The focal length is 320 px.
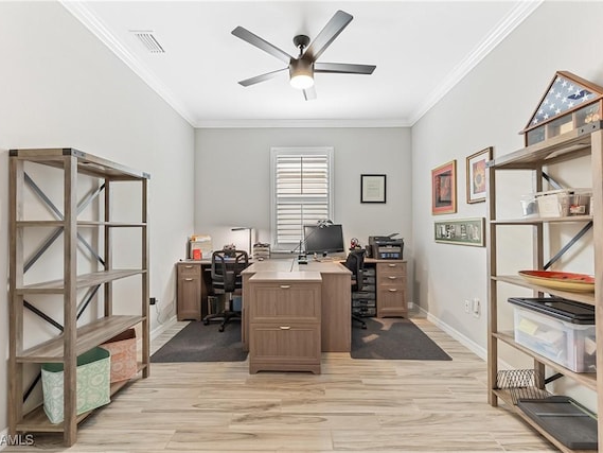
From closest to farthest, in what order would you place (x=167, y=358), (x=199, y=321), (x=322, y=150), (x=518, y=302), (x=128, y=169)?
(x=518, y=302)
(x=128, y=169)
(x=167, y=358)
(x=199, y=321)
(x=322, y=150)

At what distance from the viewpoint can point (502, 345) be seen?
2.63 m

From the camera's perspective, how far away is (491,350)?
2.15 metres

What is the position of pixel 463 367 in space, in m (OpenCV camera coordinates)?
(1.36, 1.18, 2.73)

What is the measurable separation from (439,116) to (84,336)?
4.02 metres

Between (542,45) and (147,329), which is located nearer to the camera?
(542,45)

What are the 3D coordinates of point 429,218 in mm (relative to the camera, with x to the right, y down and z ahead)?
(1657, -109, 4200)

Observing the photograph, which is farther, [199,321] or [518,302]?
[199,321]

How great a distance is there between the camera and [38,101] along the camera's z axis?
1.96 metres

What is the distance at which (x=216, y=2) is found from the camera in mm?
2269

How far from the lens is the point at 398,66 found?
321 centimetres

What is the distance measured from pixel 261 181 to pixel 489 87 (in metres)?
3.11

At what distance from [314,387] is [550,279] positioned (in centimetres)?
165

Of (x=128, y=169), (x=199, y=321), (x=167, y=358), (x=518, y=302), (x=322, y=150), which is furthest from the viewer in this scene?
(x=322, y=150)

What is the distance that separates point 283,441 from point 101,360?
4.04 ft

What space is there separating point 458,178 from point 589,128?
2.12 meters

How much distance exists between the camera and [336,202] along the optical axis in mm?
4917

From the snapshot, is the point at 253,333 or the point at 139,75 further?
the point at 139,75

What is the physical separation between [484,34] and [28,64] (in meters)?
3.25

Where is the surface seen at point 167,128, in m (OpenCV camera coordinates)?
(-1.60, -1.16, 3.87)

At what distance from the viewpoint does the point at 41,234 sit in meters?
1.98

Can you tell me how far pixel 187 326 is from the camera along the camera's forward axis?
389cm

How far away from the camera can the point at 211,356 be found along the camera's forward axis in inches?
116
